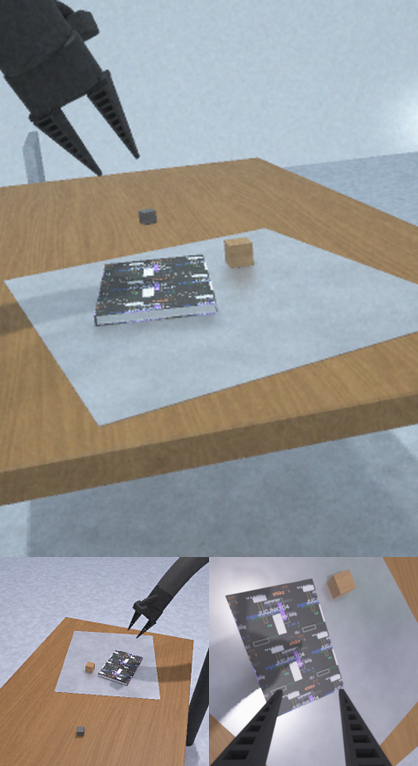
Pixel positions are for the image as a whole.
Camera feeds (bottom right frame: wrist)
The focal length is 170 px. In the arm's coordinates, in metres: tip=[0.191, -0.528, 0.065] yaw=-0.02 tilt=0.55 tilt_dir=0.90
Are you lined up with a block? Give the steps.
Block: pixel (341, 584)
Going straight down, the gripper lands at: (285, 671)
Error right in the image: about 0.084 m
Error up in the image: about 0.129 m
Image right, in the arm's axes = (cos(yaw), sin(yaw)) = (cos(-0.02), sin(-0.02)) = (1.000, -0.020)
Image up, in the arm's axes = (-sin(yaw), cos(yaw)) = (0.020, 1.000)
Move = error right * image right + error up * image up = 0.084 * (1.000, -0.020) + 0.129 * (0.020, 1.000) = (0.087, 0.127) m
Target = tip + move = (0.191, -0.528) + (0.087, 0.127) = (0.278, -0.401) m
Distance to move = sqrt(0.087^2 + 0.127^2) = 0.154 m
Lined up (within 0.02 m)? 0.154 >= 0.02, so no
